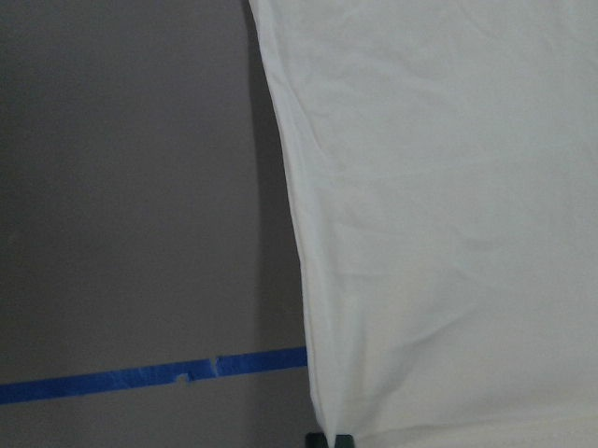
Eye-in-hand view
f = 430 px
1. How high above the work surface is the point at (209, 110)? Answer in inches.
It's 0.0 in up.
